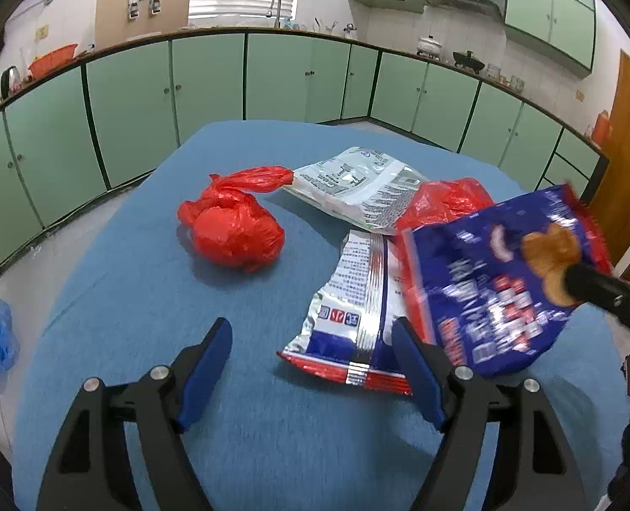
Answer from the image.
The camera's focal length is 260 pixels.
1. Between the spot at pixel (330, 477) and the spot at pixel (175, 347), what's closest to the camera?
spot at pixel (330, 477)
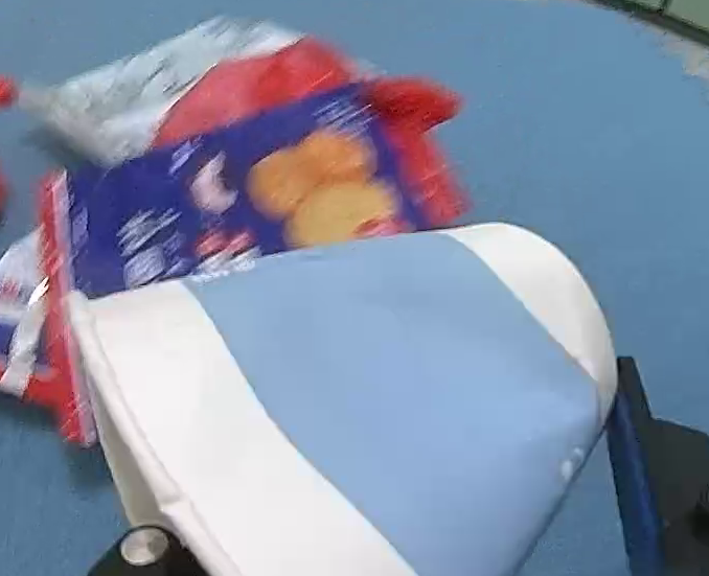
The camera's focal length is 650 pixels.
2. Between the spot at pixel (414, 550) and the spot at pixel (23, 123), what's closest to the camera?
spot at pixel (414, 550)
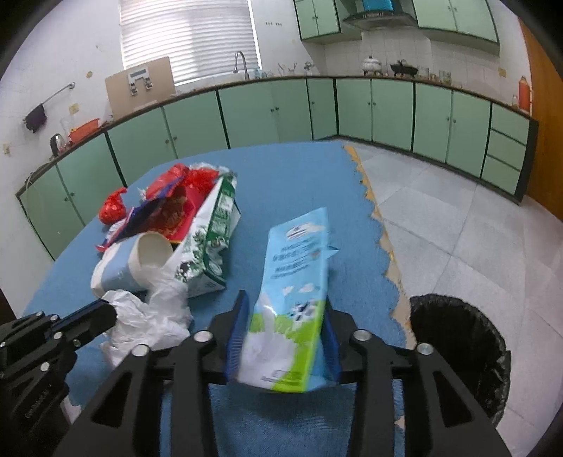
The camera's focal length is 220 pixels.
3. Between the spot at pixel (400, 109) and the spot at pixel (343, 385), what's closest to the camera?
spot at pixel (343, 385)
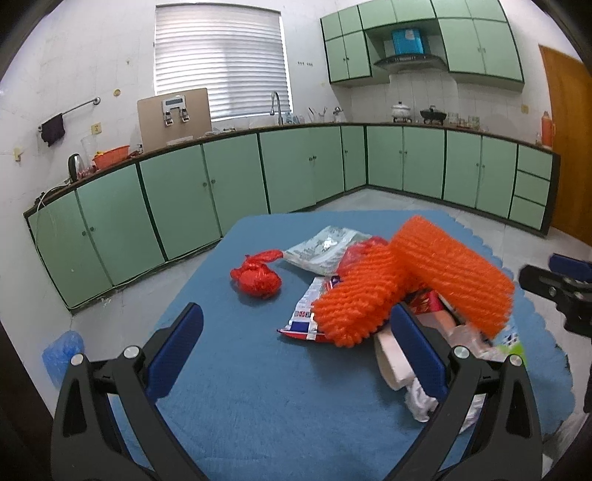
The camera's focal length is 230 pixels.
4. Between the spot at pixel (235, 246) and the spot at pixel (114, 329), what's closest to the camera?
spot at pixel (235, 246)
